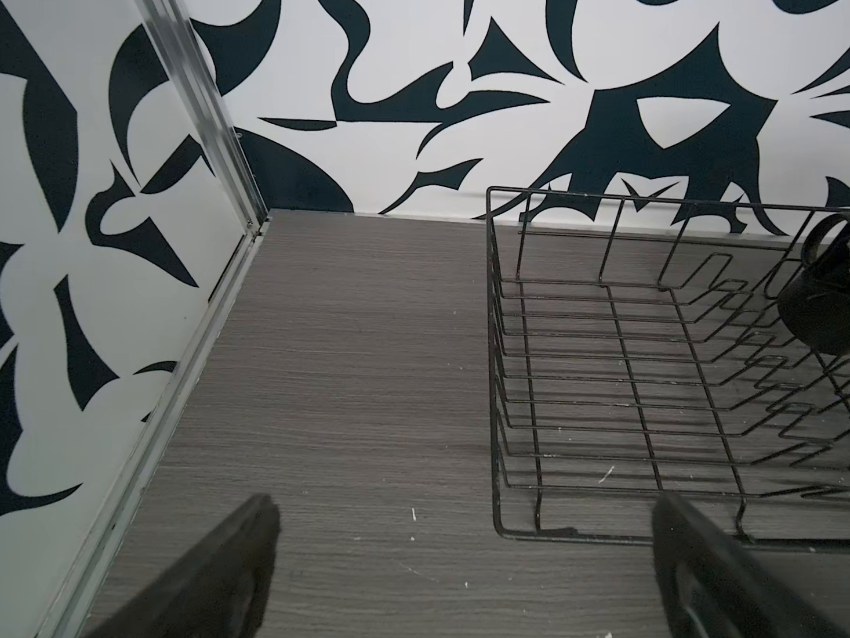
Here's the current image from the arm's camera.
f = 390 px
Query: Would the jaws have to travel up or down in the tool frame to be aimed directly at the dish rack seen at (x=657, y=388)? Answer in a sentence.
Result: To aim directly at the dish rack seen at (x=657, y=388), the end effector must shift, in its own frame, down.
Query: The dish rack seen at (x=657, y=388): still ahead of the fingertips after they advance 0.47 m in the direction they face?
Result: nope
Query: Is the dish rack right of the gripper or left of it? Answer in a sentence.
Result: For alignment with the dish rack, the direction of travel is right.
